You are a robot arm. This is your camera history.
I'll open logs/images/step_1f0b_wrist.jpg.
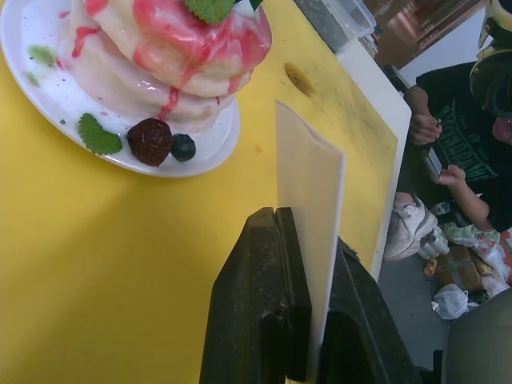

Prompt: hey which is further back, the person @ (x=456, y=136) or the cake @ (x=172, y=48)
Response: person

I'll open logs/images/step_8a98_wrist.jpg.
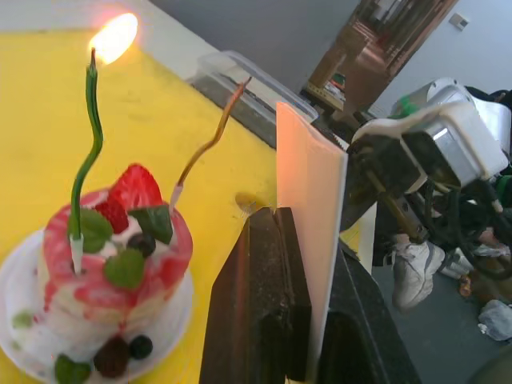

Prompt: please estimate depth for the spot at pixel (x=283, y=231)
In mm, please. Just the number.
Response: 72

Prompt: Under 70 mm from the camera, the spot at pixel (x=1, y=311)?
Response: No

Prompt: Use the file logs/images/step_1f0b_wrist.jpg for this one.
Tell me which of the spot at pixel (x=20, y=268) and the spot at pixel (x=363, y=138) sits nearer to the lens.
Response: spot at pixel (x=20, y=268)

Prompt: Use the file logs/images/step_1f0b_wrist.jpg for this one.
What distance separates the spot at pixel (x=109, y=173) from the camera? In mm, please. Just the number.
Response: 139

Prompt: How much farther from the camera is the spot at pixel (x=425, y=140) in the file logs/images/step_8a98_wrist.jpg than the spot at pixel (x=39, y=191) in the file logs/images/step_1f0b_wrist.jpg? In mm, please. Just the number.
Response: 55

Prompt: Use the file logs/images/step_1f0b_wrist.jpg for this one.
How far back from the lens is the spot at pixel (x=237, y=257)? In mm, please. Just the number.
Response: 69

